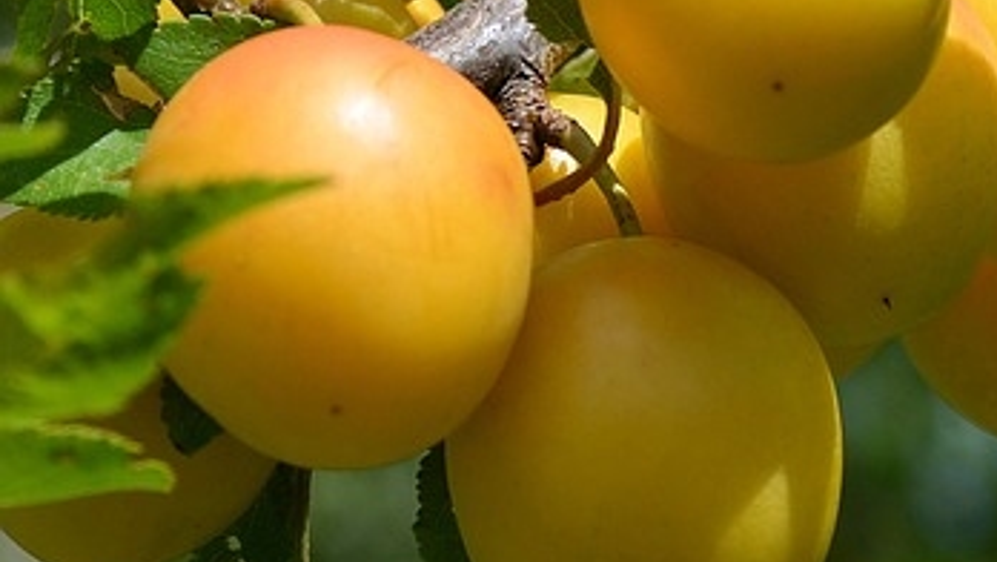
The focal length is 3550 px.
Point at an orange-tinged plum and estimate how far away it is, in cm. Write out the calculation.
Pixel: (350, 245)
Edge pixels: (322, 27), (368, 463)
Apparent size = √((368 − 322)² + (463 − 27)²) = 438 px
Actual size ≈ 3.0 cm
Distance from the camera = focal length × actual size / apparent size = 3550 × 3.0 / 438 = 24.3 cm
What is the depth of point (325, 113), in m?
0.245
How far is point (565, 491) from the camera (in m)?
0.254
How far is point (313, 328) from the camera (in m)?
0.244
